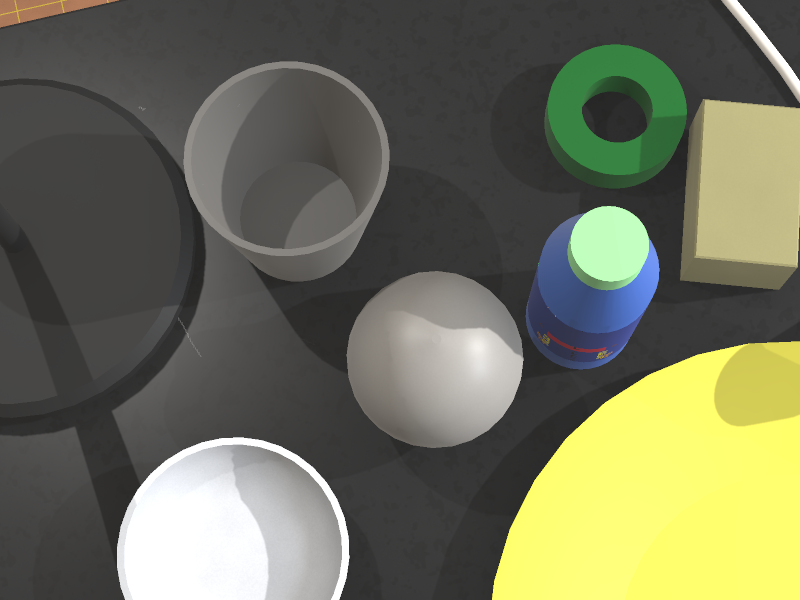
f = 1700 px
### Find the distance between the ball at [434, 359] and the camera.
A. 126.0 centimeters
B. 68.1 centimeters
B

### Looking at this photo, what's the depth of the cup at [288, 166]?
A. 16.7 centimeters
B. 35.9 centimeters
C. 77.5 centimeters
C

### how much farther is pixel [677, 104] compared to the bottle at [591, 287]
A. 5.5 centimeters
B. 20.2 centimeters
C. 10.5 centimeters
C

